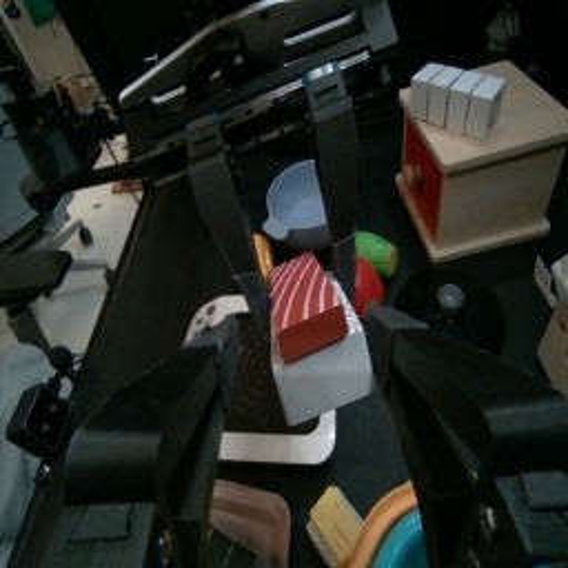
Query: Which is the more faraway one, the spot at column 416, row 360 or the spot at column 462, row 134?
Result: It would be the spot at column 462, row 134.
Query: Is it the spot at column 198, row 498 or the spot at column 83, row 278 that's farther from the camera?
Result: The spot at column 83, row 278, it's more distant.
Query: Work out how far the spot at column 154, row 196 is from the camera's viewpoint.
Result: Somewhere near 67.3 centimeters.
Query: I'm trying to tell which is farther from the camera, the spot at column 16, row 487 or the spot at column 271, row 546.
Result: Farther: the spot at column 16, row 487
